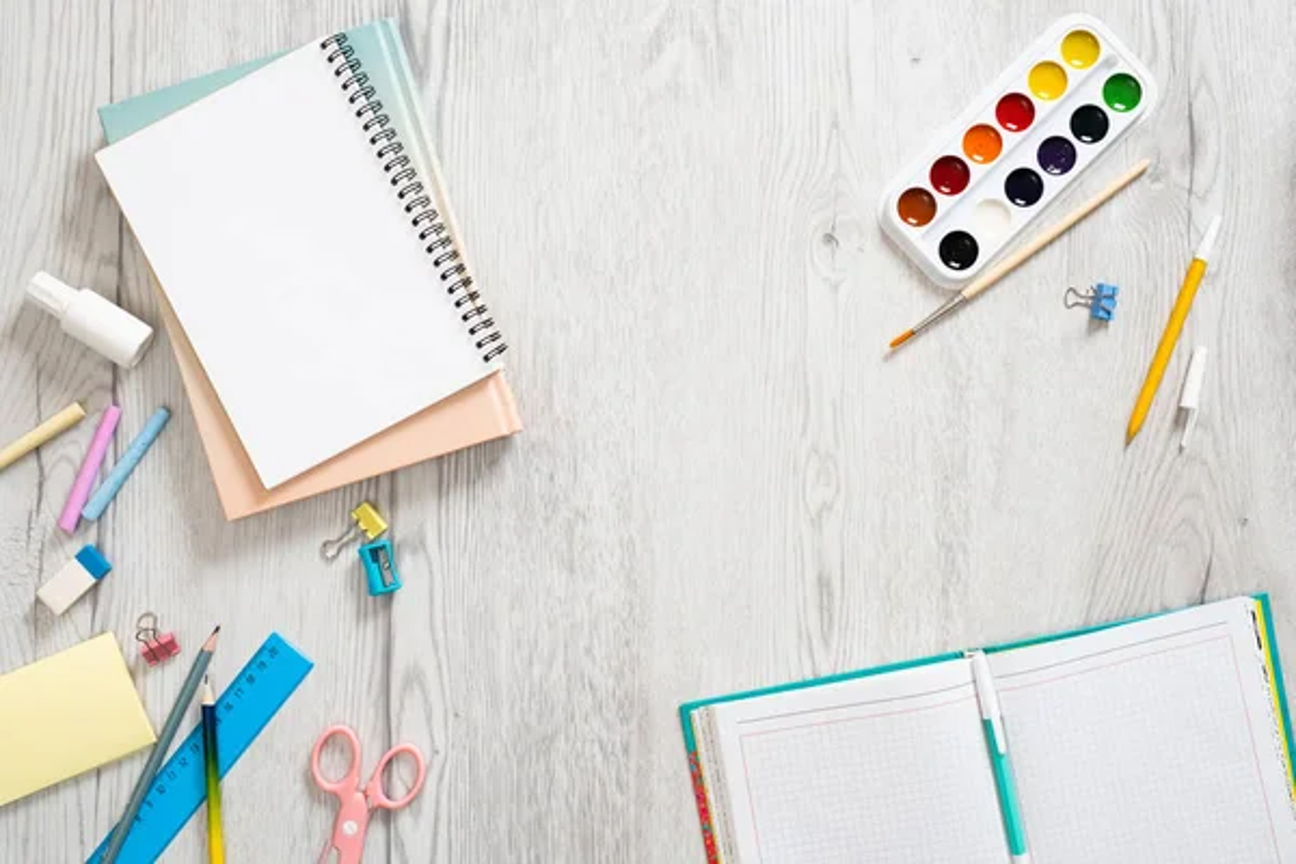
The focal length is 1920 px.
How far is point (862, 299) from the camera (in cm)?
110.0
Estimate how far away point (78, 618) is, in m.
1.091
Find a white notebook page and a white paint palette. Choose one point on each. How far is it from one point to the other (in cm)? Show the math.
White notebook page: pixel (292, 264), depth ≈ 107.3 cm
White paint palette: pixel (1016, 150), depth ≈ 109.5 cm
Gap across the image ≈ 41.3 cm
Depth gap = 109.5 - 107.3 = 2.2 cm
Distance = √(gap across the image² + depth gap²) = √(41.3² + 2.2²) = 41.4 cm
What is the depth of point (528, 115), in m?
1.096
